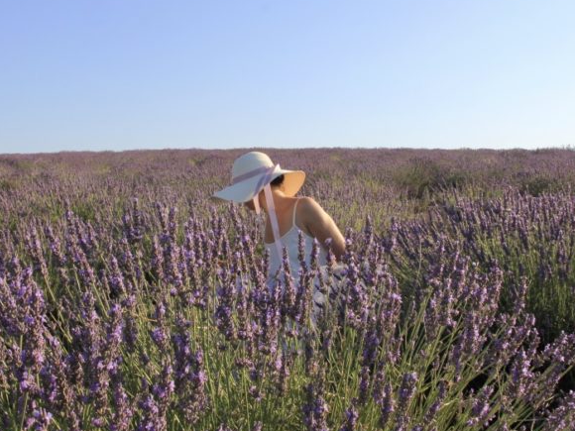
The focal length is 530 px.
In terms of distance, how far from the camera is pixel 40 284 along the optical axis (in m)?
2.94

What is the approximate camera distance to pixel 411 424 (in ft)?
5.12

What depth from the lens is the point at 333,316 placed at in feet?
5.79

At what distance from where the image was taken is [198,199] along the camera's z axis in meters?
5.22

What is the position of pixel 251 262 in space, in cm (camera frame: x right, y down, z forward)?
(-15, 19, 218)

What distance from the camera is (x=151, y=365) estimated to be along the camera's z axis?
1.63m

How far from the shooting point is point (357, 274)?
193cm

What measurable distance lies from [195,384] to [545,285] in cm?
218

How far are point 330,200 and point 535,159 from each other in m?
7.47

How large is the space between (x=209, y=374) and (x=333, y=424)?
39 cm

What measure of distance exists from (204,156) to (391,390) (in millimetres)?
14739

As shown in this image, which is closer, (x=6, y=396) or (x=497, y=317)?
(x=6, y=396)

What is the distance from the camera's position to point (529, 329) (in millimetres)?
2006

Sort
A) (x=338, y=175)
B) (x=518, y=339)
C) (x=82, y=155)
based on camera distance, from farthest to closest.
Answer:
1. (x=82, y=155)
2. (x=338, y=175)
3. (x=518, y=339)

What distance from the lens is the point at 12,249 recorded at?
9.97 feet

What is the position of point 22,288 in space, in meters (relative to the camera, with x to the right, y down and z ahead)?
(-0.76, 0.21, 1.47)

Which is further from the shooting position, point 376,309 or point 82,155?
point 82,155

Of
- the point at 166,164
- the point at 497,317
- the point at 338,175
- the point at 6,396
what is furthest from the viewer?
the point at 166,164

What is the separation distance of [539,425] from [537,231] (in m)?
1.31

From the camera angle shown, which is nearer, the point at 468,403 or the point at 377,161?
the point at 468,403

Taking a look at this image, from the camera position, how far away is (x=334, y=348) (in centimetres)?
203

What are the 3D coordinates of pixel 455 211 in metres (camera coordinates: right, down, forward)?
(1.26, -0.03, 4.09)

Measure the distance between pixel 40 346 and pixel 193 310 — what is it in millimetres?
722
